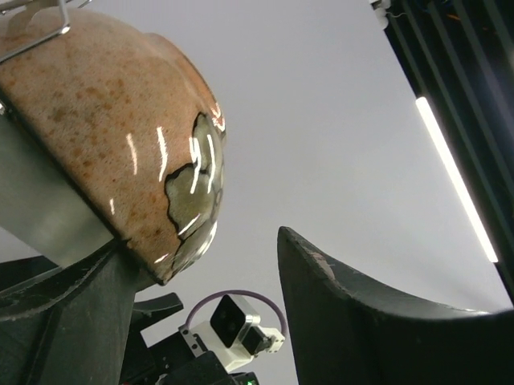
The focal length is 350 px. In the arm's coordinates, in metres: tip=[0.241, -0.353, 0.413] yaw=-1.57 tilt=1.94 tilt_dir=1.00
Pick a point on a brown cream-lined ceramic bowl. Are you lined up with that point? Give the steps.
Brown cream-lined ceramic bowl: pixel (105, 90)
Spot straight below the gripper: (207, 236)
Gap right in the picture ≈ -0.050 m
Gap up in the picture ≈ -0.054 m (as if seen from straight overhead; perspective puts the point's pixel above the landing spot)
Picture right, in the arm's axes = (cos(yaw), sin(yaw)) = (cos(-1.57), sin(-1.57)) = (0.001, -1.000)
Picture up, in the arm's axes = (-sin(yaw), cos(yaw)) = (1.000, 0.001)
Move = gap right × picture right + gap up × picture up = -0.050 × (0.001, -1.000) + (-0.054) × (1.000, 0.001) = (-0.054, 0.050) m
Goal = tip + move = (0.241, -0.353) + (-0.054, 0.050) = (0.187, -0.303) m
Distance to move = √((-0.054)² + 0.050²) = 0.074 m
Lined up (within 0.02 m)? 0.074 ≥ 0.02, so no
